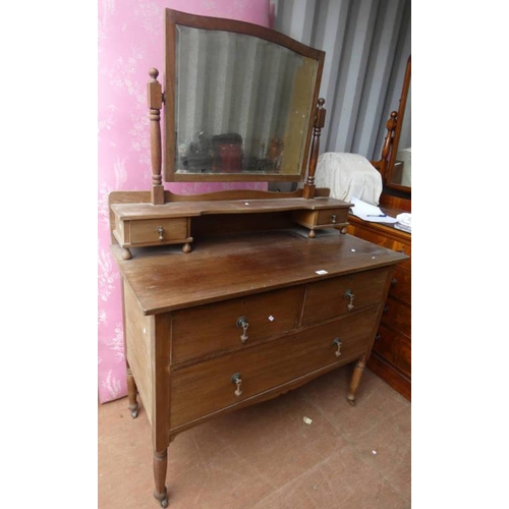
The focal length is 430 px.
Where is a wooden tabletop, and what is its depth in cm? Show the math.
Location: (242, 267)
Edges: (126, 279), (403, 255)
Span in pixels = √((403 - 126)² + (279 - 255)²) = 278 px
Real span ≈ 88.4 cm
Depth = focal length · real span / span in pixels = 430 · 88.4 / 278 = 136.7 cm
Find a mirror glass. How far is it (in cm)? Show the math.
Location: (238, 106)
Edges: (202, 29), (277, 179)
Span in pixels = √((277 - 202)² + (179 - 29)²) = 168 px
Real span ≈ 57.8 cm
Depth = focal length · real span / span in pixels = 430 · 57.8 / 168 = 147.9 cm
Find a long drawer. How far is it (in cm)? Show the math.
Location: (266, 366)
Edges: (172, 403), (374, 324)
Span in pixels = √((374 - 172)² + (403 - 324)²) = 217 px
Real span ≈ 71.2 cm
Depth = focal length · real span / span in pixels = 430 · 71.2 / 217 = 141.1 cm
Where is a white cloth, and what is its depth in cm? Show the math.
Location: (348, 177)
Edges: (317, 164), (381, 190)
Span in pixels = √((381 - 317)² + (190 - 164)²) = 69 px
Real span ≈ 33.7 cm
Depth = focal length · real span / span in pixels = 430 · 33.7 / 69 = 210.0 cm
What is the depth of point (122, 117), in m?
1.487
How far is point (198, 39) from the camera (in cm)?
135.7
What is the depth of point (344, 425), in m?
1.813
